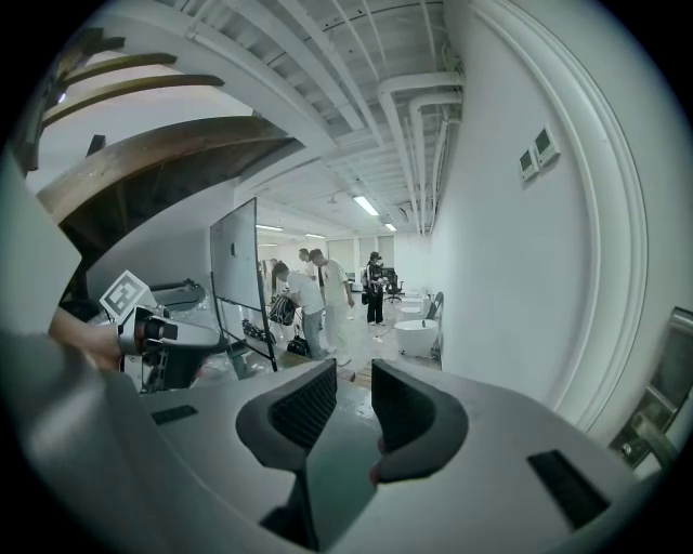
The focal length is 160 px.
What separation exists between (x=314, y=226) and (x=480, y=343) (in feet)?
13.283

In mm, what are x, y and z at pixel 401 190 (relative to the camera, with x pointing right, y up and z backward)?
(997, 1695, -2858)

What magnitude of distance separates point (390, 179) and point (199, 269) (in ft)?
10.161

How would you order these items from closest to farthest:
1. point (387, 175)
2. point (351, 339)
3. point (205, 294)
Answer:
point (205, 294), point (387, 175), point (351, 339)

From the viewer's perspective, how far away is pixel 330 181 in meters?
2.268

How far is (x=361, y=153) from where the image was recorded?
55.12 inches

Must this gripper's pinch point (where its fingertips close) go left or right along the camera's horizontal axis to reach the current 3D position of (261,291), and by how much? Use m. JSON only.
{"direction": "left", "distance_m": 0.685}

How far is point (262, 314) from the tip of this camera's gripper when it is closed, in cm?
130.7

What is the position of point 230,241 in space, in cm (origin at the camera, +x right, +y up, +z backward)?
(-116.4, 36.0, -136.9)

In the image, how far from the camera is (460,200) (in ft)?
4.088

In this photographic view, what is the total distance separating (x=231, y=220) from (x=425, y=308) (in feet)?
11.435

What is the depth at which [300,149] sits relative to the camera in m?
1.375

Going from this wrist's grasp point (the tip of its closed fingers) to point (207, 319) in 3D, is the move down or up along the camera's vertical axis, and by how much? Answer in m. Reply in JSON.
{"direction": "down", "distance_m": 0.166}

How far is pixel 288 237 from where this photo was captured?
13.428ft

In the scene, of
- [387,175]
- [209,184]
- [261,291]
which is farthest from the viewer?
[387,175]

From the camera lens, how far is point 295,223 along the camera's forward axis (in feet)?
13.122

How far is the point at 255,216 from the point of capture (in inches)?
44.27

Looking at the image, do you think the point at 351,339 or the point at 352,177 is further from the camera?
the point at 351,339

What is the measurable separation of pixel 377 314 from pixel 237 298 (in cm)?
292.1

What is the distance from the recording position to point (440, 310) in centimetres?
281.1

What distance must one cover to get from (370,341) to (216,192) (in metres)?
3.417

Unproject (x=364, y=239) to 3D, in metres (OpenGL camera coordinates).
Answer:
(0.396, 1.037, -4.258)

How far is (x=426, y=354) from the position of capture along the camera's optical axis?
2279mm

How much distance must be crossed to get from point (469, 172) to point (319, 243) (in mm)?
3634

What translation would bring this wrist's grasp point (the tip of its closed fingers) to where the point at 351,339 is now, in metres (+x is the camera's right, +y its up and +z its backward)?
(0.043, -1.095, -2.877)

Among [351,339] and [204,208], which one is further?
[351,339]

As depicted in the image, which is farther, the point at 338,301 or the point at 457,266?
the point at 338,301
